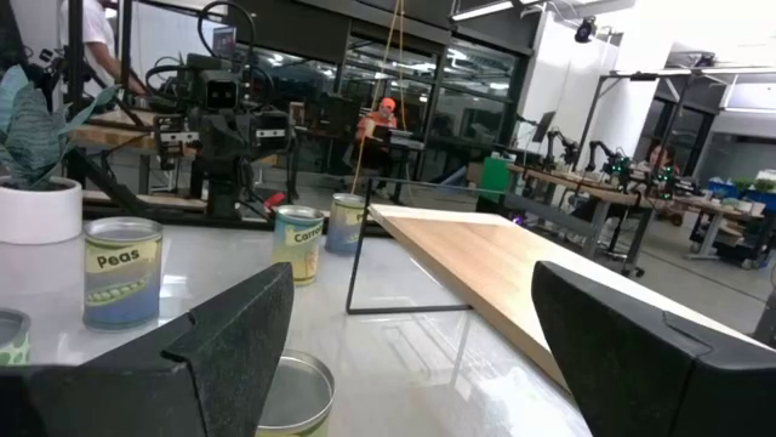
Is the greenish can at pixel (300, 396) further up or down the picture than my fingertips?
down
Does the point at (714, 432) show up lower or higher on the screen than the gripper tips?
lower
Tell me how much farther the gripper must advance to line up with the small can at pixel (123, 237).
244mm
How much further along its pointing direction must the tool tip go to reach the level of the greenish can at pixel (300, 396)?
71mm
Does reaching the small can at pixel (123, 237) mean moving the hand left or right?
left
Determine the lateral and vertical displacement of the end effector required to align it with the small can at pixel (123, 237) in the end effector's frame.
260mm left, then 89mm down
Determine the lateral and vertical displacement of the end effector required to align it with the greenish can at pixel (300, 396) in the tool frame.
58mm left, then 109mm down
